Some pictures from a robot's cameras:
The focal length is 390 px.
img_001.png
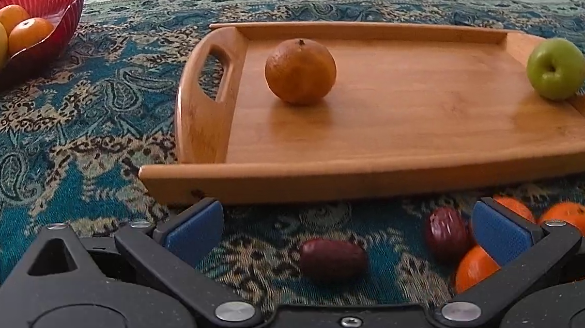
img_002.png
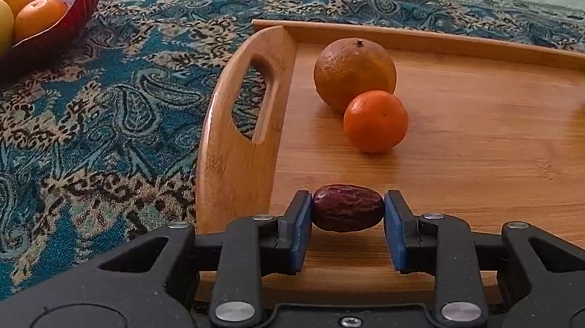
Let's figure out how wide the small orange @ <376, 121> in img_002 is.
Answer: It's about 3.6cm across.
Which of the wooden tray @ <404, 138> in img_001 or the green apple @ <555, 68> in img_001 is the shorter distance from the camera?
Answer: That would be the wooden tray.
